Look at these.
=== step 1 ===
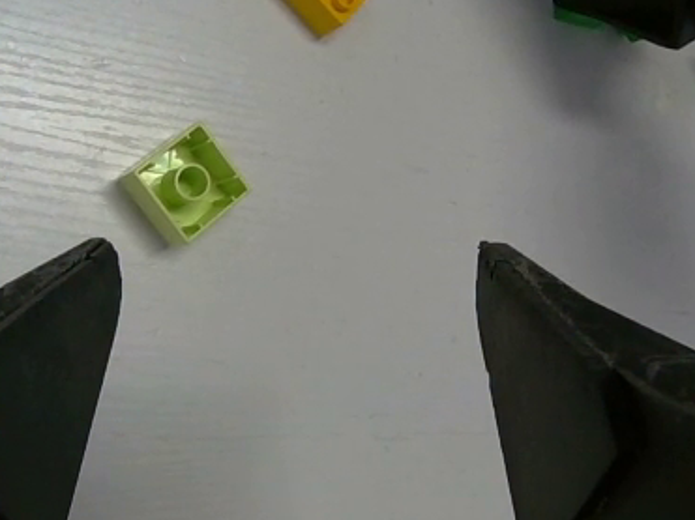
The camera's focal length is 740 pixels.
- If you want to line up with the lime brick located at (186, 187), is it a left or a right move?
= left
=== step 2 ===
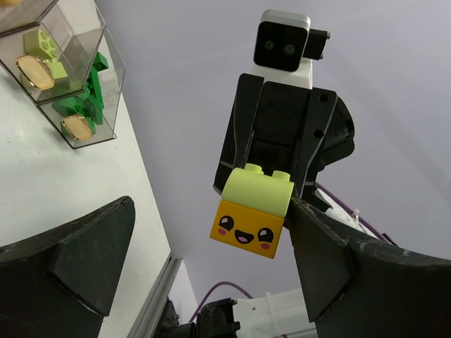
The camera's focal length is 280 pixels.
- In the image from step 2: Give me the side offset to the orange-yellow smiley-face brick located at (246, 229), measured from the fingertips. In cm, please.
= right: 1.8
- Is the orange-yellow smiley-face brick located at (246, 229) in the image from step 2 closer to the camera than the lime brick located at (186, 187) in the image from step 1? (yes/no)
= yes
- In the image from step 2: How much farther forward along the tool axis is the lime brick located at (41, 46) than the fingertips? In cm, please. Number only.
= 20.8
